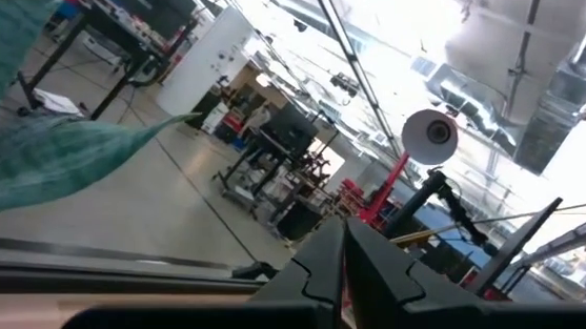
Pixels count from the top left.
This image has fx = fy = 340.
Q1. Tell me how far into the scene the surface at (541, 68) sits, measured from the camera. No need to be exact.
A1. 3.2 m

Q2. What's the camera depth reading for the surface at (235, 103)? No need to be exact.
A2. 4.7 m

Q3. How much distance separates the camera from the surface at (12, 290)? No need to be exact.
A3. 0.3 m

Q4. Is the surface at (521, 186) nearer than 2 m to the camera or not?
A4. no

Q5. Which one is more distant from the lens: the surface at (306, 77) or the surface at (316, 246)?
A5. the surface at (306, 77)

Q6. What depth would a depth sensor at the camera report for the surface at (302, 192)? No need to be exact.
A6. 4.4 m

Q7. I'd like to know the distance between the surface at (316, 246) and the surface at (235, 103). No need to be exact.
A7. 4.7 m

